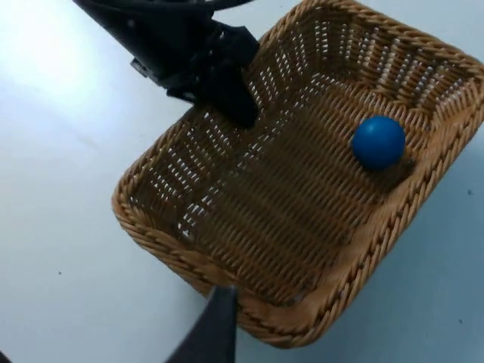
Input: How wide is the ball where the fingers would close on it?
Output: About 1.8 in, judging by the image.
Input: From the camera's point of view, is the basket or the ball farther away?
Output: The ball, by depth.
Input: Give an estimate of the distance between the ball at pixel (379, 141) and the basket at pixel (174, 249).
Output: Roughly 8.4 in in a straight line.
